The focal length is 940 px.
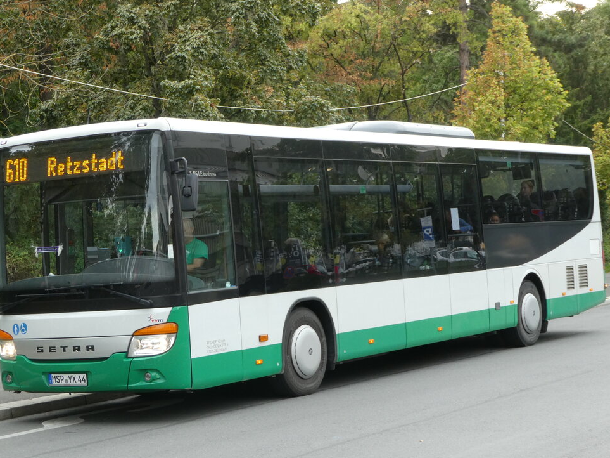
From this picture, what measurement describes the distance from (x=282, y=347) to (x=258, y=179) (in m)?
1.91

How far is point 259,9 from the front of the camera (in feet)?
73.3

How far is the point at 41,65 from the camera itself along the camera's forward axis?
1031 inches

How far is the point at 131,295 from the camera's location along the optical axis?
30.0 ft

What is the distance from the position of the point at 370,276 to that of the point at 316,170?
1.63 metres

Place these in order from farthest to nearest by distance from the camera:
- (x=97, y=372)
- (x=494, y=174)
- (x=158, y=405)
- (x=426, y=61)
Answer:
(x=426, y=61), (x=494, y=174), (x=158, y=405), (x=97, y=372)

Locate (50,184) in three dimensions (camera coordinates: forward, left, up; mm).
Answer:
(9750, 2667, 463)

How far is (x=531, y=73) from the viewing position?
2713 cm

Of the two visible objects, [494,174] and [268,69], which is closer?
[494,174]

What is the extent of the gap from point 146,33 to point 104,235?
45.4 ft

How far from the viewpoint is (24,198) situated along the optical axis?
9.95 m

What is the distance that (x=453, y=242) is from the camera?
540 inches

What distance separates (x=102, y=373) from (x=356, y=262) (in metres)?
3.80

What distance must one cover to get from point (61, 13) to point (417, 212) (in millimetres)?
14476

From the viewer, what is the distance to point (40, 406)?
10.6 metres

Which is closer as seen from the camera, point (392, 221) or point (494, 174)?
point (392, 221)

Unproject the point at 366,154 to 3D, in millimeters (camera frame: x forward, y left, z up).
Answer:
(12251, -801, 972)

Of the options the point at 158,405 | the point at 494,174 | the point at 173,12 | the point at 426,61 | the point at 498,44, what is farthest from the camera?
the point at 426,61

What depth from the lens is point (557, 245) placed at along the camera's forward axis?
637 inches

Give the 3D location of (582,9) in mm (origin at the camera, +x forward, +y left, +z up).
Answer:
(45596, -13360, 10542)

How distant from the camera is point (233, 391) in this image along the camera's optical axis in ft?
38.0

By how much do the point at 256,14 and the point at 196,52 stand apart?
2.31 meters

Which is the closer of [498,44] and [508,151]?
[508,151]
